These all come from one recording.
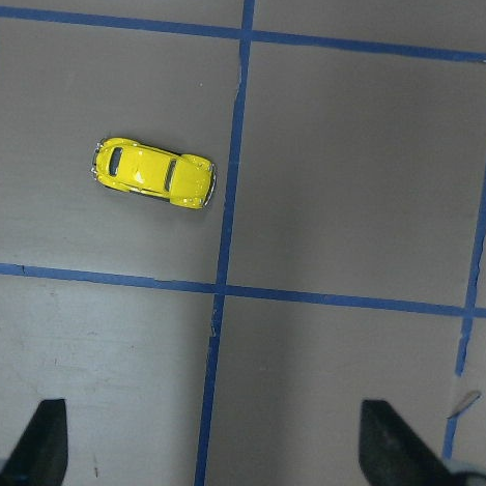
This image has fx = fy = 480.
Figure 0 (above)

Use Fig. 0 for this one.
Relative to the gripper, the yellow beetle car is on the left.
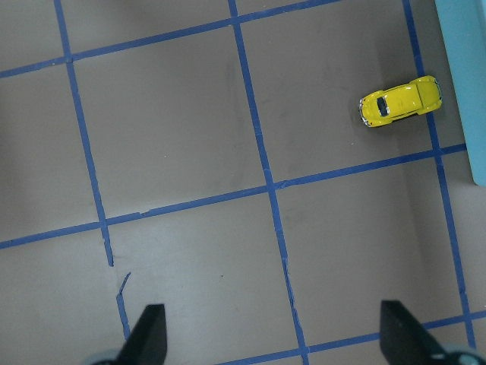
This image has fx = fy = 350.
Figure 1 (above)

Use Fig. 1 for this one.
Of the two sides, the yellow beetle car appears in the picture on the right.
